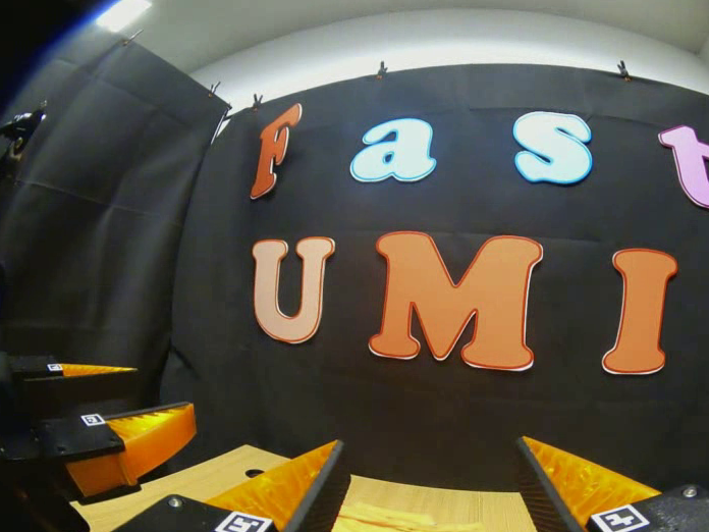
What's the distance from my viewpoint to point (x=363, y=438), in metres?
0.703 metres
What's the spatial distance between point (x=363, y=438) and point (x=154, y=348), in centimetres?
74.5 centimetres
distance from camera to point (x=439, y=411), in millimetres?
638 millimetres
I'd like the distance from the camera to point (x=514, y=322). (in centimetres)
59.6 centimetres
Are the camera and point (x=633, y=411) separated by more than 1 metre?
nope
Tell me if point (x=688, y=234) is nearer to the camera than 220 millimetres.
nope
